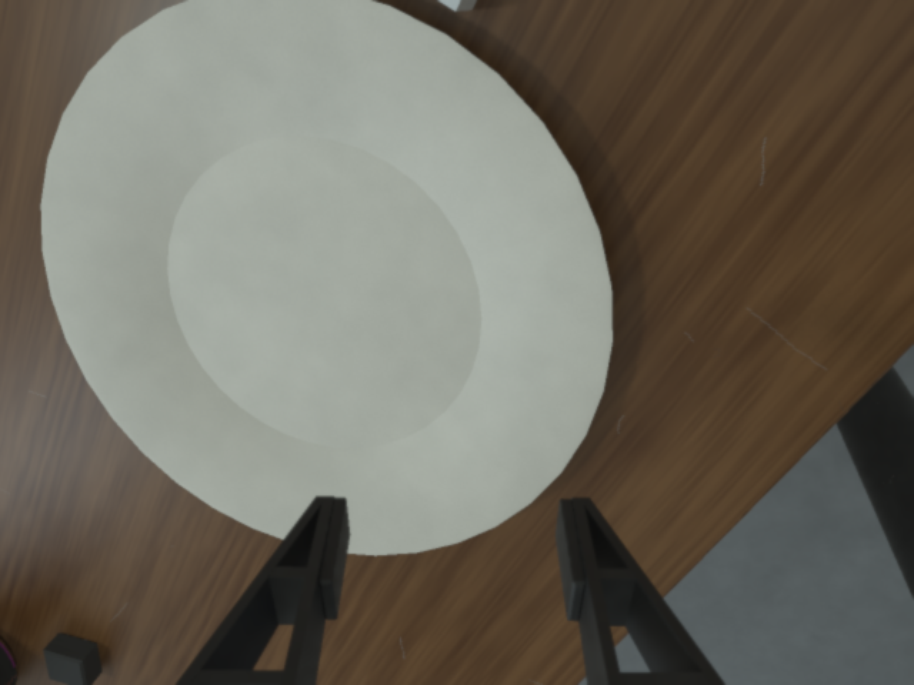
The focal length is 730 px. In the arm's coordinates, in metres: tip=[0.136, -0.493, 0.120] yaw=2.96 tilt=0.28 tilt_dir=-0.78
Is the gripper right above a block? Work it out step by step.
Block: pixel (72, 660)
Where the gripper would land: (537, 290)
Offset right in the image: about -0.255 m
Offset up in the image: about -0.253 m
Image right, in the arm's axes = (cos(yaw), sin(yaw)) = (cos(2.96), sin(2.96)) = (-0.984, 0.181)
Image up, in the arm's axes = (-sin(yaw), cos(yaw)) = (-0.181, -0.984)
Move = offset right * image right + offset up * image up = -0.255 * (-0.984, 0.181) + (-0.253) * (-0.181, -0.984) = (0.297, 0.203) m
Target = tip + move = (0.136, -0.493) + (0.297, 0.203) = (0.433, -0.290) m
Length of the move = sqrt(0.297^2 + 0.203^2) = 0.360 m
Lined up (within 0.02 m)? 0.360 >= 0.02, so no
